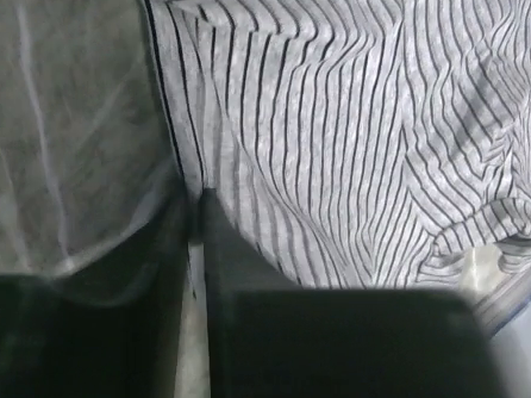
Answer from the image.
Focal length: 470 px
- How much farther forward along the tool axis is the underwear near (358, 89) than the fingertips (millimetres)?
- 45mm
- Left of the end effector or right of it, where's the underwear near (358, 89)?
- right
